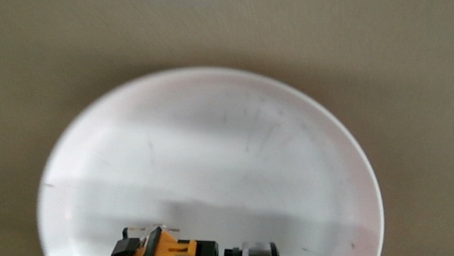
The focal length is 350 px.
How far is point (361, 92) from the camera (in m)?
0.177
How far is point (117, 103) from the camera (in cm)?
17.1
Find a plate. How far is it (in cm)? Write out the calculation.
Location: (219, 154)
Edge pixels: (42, 175), (380, 199)
Apparent size = sqrt((380 - 42)^2 + (199 - 175)^2) = 339 px
True size: about 17.3 cm
Distance = focal length * true size / apparent size = 350 * 17.3 / 339 = 17.9 cm
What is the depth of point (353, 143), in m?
0.167
